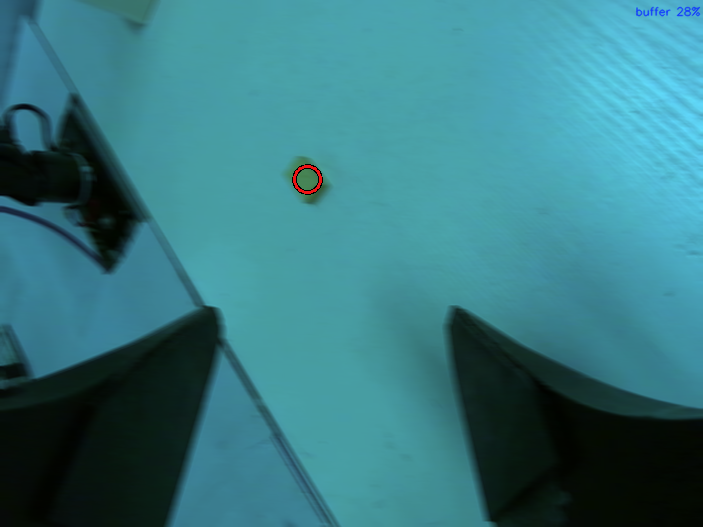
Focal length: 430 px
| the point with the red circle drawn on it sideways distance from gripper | 1.2 in to the left |
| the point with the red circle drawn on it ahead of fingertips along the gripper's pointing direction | 7.4 in |
